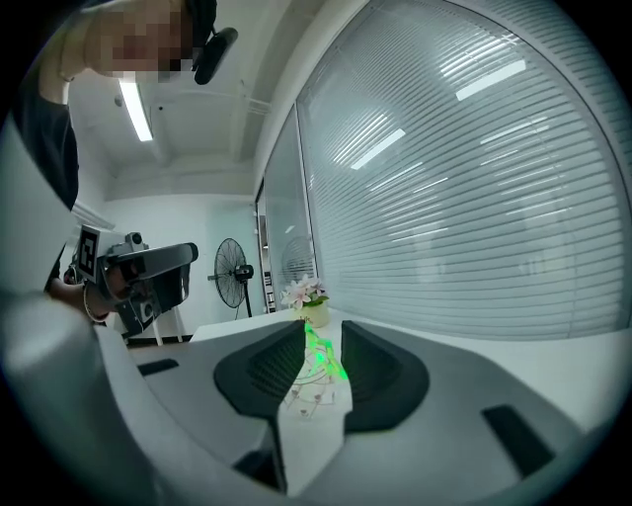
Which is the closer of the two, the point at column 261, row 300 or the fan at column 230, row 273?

fan at column 230, row 273

